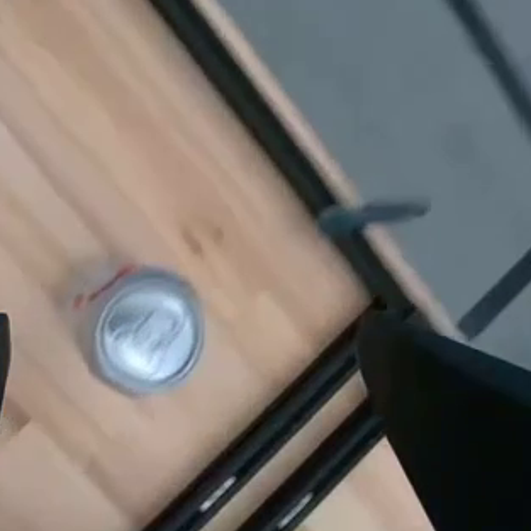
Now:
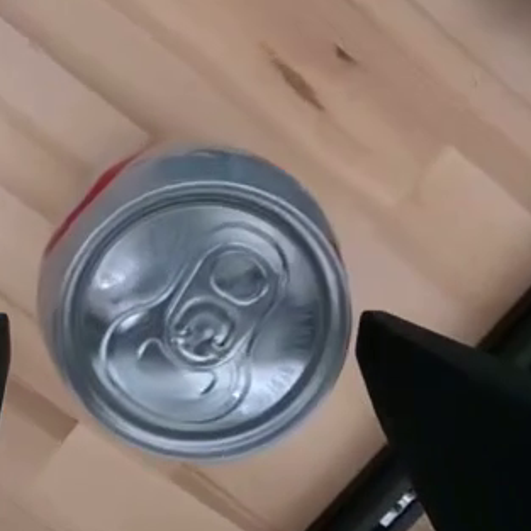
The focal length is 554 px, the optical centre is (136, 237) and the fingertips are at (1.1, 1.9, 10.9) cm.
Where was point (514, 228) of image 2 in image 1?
[292, 341]
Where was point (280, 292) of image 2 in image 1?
[185, 327]
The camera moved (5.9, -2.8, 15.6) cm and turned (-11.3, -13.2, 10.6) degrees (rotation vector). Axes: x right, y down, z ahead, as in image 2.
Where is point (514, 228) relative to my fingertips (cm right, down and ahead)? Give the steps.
Same point in image 1: (292, 341)
Lens distortion: small
Corrected for the turn = (292, 341) rotated by (11.3, 13.2, -10.6) degrees = (447, 190)
Parallax in x = 447 - 514 = -67 px
Pixels from centre = 447 - 136 = 311 px
Depth = (focal length * move right - pixels from centre * move ahead) / parallax = (554 * 5.9 - 311 * 15.6) / (-67) = (3268.6 - 4851.6) / (-67) = -1583 / (-67) = 23.6 cm
Right of the camera ~ 16.3 cm
Down from the camera ~ -0.4 cm
Offset = (right, down, depth) - fingertips = (16.3, -0.4, 23.6) - (1.1, 1.9, 10.9) = (15.2, -2.3, 12.7) cm
Would the fingertips close on that exact spot? no
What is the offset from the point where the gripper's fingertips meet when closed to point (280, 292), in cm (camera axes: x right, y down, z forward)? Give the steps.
Same point in image 1: (185, 327)
Lens distortion: small
Corrected for the turn = (185, 327) rotated by (11.3, 13.2, -10.6) degrees = (324, 196)
Parallax in y = 196 - 292 = -96 px
Pixels from centre = 196 - 237 = -41 px
Depth = (focal length * move down - pixels from centre * move ahead) / parallax = (554 * (-2.8) - (-41) * 15.6) / (-96) = (-1551.2 - (-639.6)) / (-96) = -911.6 / (-96) = 9.5 cm
Right of the camera = (x - centre x) * depth / focal length = (280 - 136) * 9.5 / 554 = 2.5 cm
Down from the camera = (y - centre y) * depth / focal length = (292 - 237) * 9.5 / 554 = 0.9 cm
Offset = (right, down, depth) - fingertips = (2.5, 0.9, 9.5) - (1.1, 1.9, 10.9) = (1.4, -1.0, -1.4) cm
Would the fingertips close on that exact spot? maybe
